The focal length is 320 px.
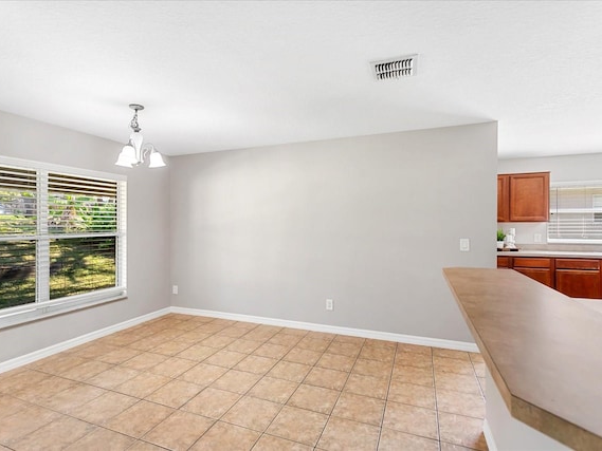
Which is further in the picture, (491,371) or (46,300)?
(46,300)

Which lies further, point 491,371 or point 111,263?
point 111,263

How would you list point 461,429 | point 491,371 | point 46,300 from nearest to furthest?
point 491,371
point 461,429
point 46,300

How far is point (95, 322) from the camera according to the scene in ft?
11.9

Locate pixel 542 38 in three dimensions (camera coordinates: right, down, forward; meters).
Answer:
(1.33, -1.04, 1.83)

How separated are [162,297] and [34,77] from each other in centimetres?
322

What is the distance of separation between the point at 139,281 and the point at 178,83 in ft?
9.50

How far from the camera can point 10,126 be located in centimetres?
288

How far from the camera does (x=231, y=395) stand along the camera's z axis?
2.50 metres

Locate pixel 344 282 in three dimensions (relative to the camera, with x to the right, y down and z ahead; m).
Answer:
(0.52, 0.69, 3.89)

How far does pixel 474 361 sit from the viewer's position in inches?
124

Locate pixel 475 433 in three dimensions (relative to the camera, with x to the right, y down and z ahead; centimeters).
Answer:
(111, 133, 209)

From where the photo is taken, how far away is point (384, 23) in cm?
169

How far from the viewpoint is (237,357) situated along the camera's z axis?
10.5 feet

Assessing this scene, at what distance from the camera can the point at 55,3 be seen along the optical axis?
1.48 metres

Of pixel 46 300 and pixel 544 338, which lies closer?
pixel 544 338

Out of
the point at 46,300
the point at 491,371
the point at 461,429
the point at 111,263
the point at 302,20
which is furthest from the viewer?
the point at 111,263

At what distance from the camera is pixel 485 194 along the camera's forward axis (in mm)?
3382

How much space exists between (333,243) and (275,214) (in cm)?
86

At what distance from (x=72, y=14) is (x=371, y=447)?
289cm

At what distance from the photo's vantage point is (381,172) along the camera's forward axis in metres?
3.74

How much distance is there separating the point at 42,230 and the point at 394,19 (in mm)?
3593

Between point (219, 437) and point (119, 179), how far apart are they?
10.6 feet
